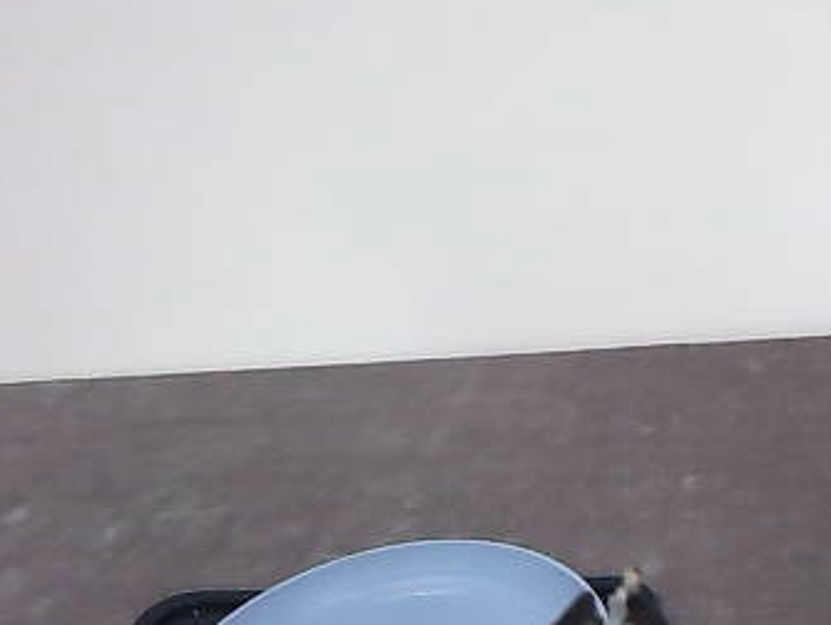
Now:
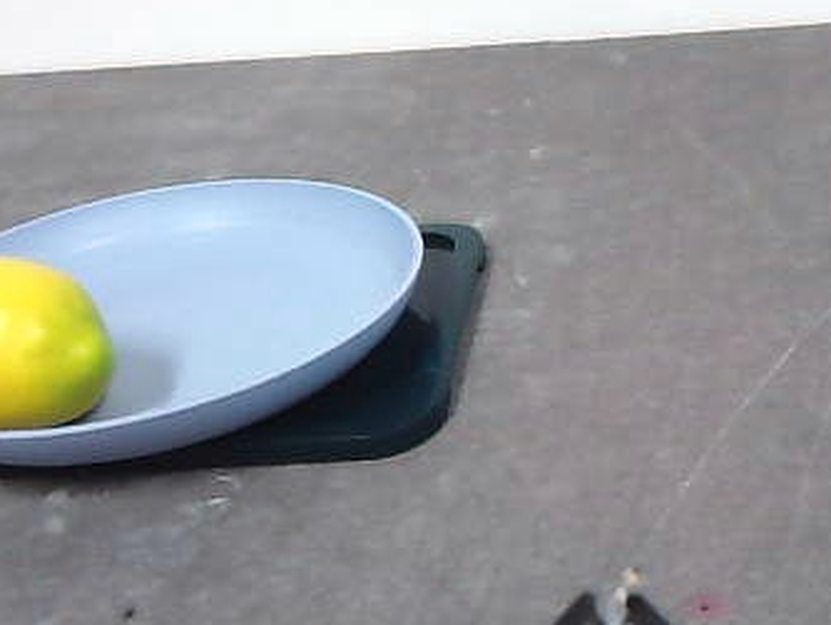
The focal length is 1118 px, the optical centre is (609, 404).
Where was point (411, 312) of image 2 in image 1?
out of view
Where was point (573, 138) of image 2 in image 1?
[721, 465]
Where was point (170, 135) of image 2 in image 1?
[366, 451]
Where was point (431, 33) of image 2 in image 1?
[584, 337]
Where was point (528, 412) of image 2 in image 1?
out of view
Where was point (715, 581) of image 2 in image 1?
out of view
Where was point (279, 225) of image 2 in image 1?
[479, 582]
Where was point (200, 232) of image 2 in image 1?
[412, 587]
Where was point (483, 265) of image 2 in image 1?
hidden
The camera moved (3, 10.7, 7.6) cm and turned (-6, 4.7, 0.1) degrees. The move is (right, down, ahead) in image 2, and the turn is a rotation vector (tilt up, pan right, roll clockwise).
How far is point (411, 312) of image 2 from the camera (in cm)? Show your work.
Same point in image 1: out of view, so can't triangulate
Depth ~ 43.6 cm
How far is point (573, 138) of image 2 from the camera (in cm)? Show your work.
Same point in image 1: (721, 465)
Lens distortion: small
Without the rotation = (721, 465) rotated by (6, -4.7, -0.1) degrees = (629, 348)
Disparity in y = 348 - 138 = 210 px
Pixels from centre = 348 - 404 = -56 px
Depth = (focal length * move down - pixels from centre * move ahead) / disparity = (1118 * 10.7 - (-56) * 7.6) / 210 = (11962.6 - (-425.6)) / 210 = 12388.2 / 210 = 59.0 cm
